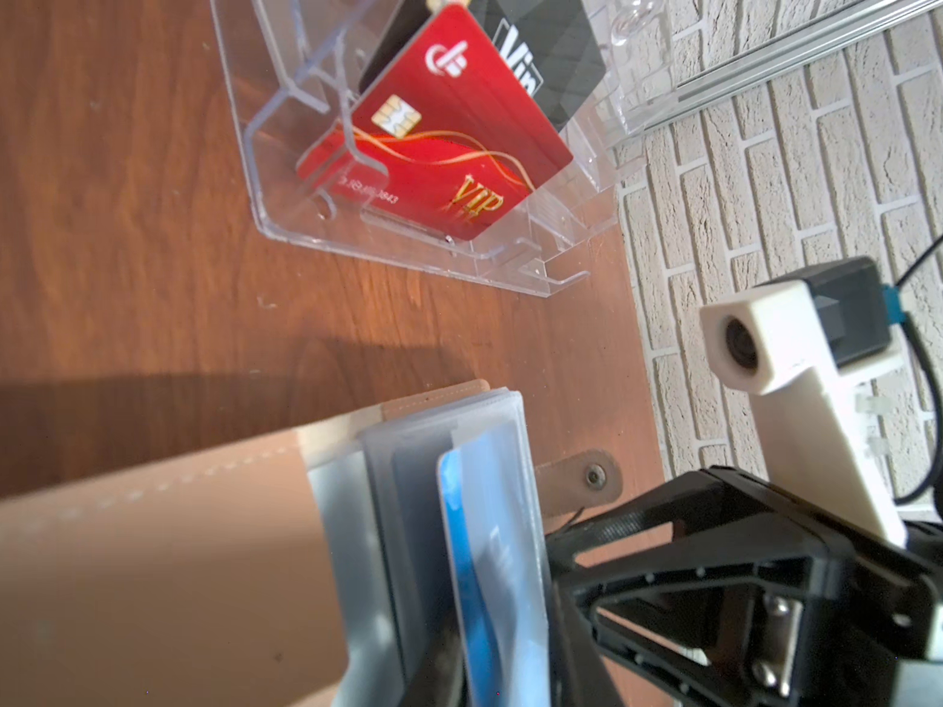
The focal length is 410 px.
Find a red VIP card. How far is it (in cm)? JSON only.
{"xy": [446, 119], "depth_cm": 10.7}
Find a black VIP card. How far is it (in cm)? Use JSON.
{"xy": [539, 31], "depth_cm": 11.0}
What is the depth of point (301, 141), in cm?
11.1
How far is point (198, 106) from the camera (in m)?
0.088
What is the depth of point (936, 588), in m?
0.105
